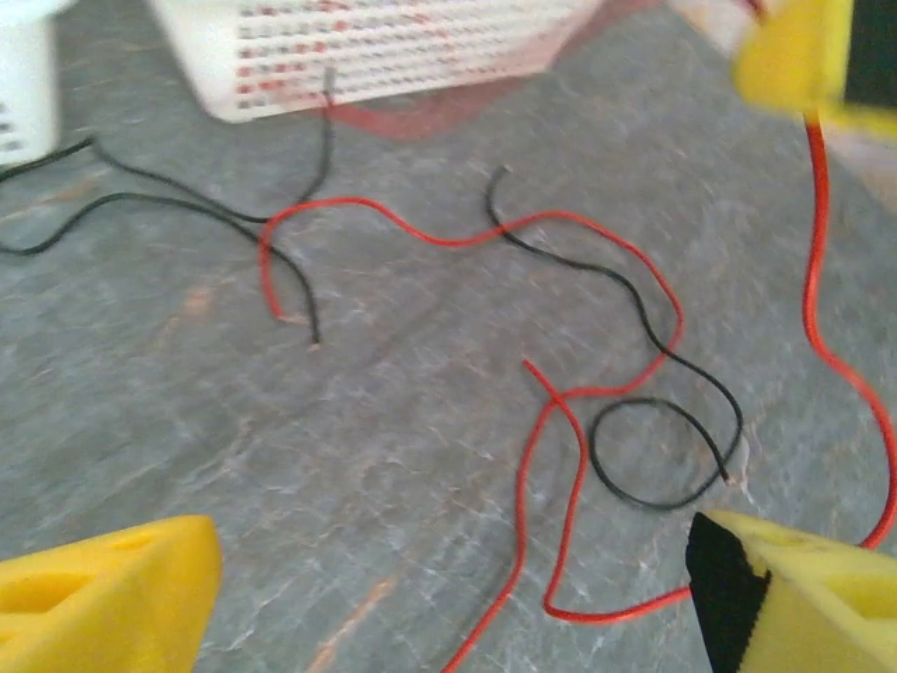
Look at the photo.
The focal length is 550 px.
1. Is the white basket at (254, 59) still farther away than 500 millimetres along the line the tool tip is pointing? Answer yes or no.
no
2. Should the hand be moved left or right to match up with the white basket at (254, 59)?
left
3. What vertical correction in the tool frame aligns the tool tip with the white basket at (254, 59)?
79 millimetres up
